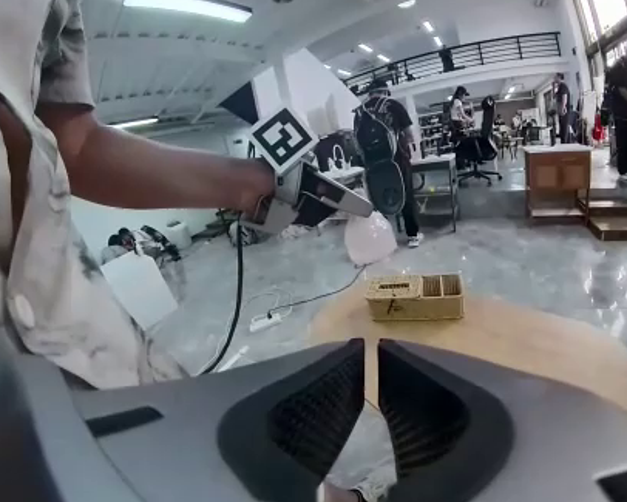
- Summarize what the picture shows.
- A gripper's dark jaws point toward a woven box on a curved wooden tabletop, while a person's arm works another gripper holding a whitish plastic bag, with other people in a large workspace behind.
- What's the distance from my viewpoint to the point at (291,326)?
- 1.74m, roughly.
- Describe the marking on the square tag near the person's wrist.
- It has a black-and-white blocky square pattern, like a fiducial marker.
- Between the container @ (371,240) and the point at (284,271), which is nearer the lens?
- The container @ (371,240) is in front.
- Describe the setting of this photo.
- It is a large, bright indoor workspace with a shiny grey floor, desks and an upper level with a railing.
